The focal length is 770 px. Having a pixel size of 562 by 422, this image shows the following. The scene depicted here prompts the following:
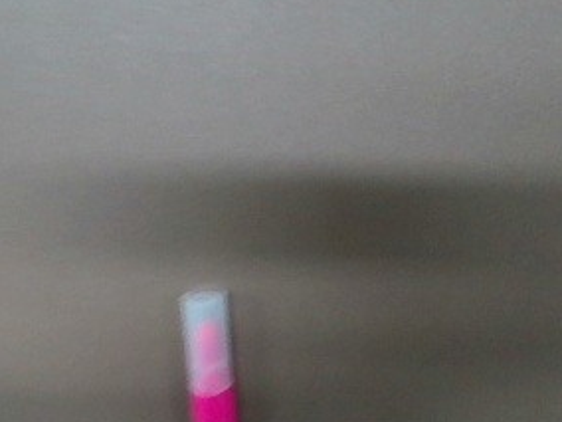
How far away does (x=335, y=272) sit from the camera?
0.904ft

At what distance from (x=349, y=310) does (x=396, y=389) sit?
3.7cm

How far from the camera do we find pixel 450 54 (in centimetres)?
25.9

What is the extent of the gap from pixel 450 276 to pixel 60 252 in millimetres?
140

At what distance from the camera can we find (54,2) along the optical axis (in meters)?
0.253

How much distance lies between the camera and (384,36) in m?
0.258

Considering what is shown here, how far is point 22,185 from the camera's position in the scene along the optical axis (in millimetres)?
266

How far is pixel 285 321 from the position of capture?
11.03 inches

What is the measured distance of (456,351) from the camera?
28.3cm

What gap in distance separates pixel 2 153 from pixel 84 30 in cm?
5.1

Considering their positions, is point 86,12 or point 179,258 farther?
point 179,258

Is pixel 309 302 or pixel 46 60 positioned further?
pixel 309 302

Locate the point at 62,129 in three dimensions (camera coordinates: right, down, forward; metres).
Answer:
(-0.075, -0.028, 0.262)

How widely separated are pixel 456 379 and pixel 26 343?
161 mm

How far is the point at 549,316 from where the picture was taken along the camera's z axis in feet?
0.919

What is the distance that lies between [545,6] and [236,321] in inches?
5.79

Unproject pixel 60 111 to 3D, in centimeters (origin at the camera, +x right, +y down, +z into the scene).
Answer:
(-7.5, -3.4, 26.1)

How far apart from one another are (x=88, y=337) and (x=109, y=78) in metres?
0.095

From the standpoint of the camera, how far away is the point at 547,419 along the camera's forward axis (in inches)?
11.44

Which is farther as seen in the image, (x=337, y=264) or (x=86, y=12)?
(x=337, y=264)

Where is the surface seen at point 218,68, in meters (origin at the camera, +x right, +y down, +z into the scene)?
(-0.021, -0.047, 0.259)
